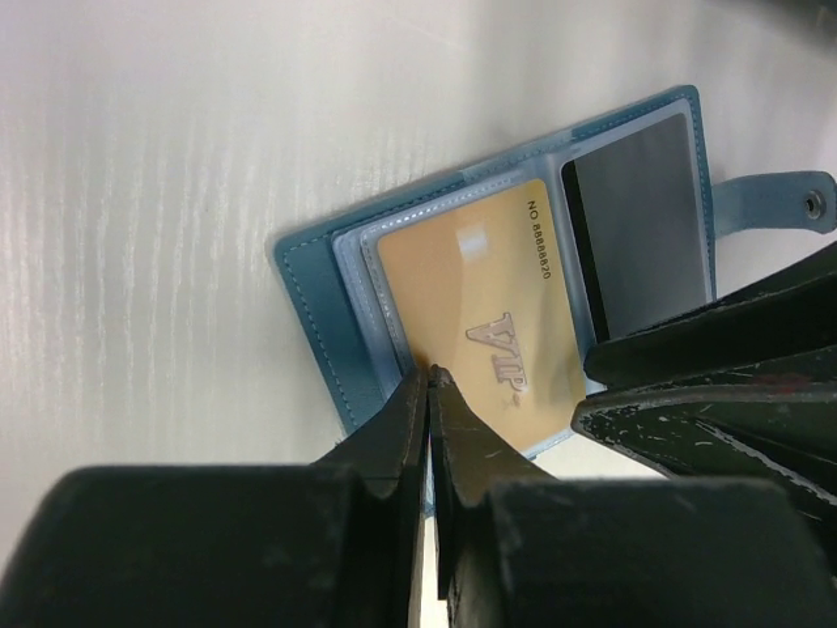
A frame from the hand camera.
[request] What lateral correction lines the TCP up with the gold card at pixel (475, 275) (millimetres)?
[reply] Right 14 millimetres.
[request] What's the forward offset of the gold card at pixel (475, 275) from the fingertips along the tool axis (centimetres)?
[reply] 2.7 centimetres.
